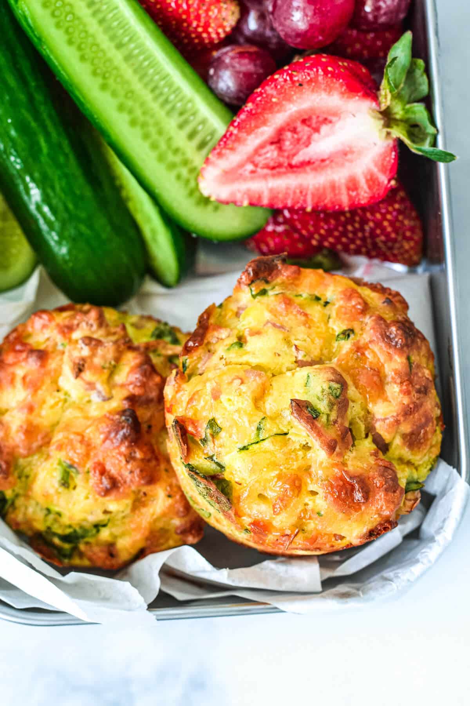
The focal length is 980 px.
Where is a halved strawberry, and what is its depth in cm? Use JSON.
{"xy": [322, 136], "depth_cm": 24.1}
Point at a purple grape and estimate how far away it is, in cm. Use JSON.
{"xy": [239, 72], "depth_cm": 24.6}
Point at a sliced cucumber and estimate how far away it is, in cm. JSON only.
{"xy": [152, 226], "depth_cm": 26.5}
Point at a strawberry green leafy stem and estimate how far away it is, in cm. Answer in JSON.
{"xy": [405, 101], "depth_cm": 23.5}
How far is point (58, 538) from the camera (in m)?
0.230
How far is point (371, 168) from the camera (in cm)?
24.1
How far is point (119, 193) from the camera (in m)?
0.268
